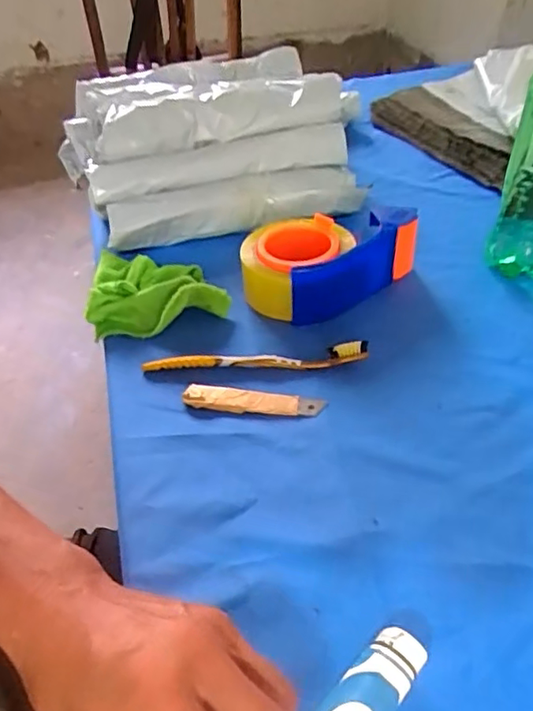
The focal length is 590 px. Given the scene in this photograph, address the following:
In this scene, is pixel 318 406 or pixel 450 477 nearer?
pixel 450 477

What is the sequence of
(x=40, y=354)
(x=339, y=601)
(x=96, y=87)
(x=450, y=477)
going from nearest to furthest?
(x=339, y=601) → (x=450, y=477) → (x=96, y=87) → (x=40, y=354)

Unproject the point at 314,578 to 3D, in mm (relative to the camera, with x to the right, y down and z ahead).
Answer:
(29, 138, 350)

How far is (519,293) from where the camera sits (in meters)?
0.560

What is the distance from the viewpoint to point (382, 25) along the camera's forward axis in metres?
2.469

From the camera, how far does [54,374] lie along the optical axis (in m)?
1.475

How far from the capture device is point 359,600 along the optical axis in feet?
1.121

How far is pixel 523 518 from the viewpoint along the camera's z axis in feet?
1.233

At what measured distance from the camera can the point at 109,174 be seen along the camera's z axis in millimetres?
629

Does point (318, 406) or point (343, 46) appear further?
point (343, 46)

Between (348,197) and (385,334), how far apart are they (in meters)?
0.195

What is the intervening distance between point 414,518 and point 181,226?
39.0 centimetres

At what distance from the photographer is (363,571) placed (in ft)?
1.162

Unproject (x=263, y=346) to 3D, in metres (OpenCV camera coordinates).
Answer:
(-0.003, -0.007, 0.518)

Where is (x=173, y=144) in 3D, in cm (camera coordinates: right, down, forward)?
(-10.0, -22.3, 64.6)

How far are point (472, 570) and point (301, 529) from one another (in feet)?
0.351

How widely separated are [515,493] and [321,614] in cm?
15.8

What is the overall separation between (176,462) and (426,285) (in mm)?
309

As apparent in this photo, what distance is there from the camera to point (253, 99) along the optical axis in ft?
2.178

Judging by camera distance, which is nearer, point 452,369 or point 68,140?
point 452,369

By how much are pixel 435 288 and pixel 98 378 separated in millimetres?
1074

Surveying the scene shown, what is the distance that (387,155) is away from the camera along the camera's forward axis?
77.9cm

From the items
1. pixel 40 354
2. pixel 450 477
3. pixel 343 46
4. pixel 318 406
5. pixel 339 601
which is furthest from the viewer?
pixel 343 46
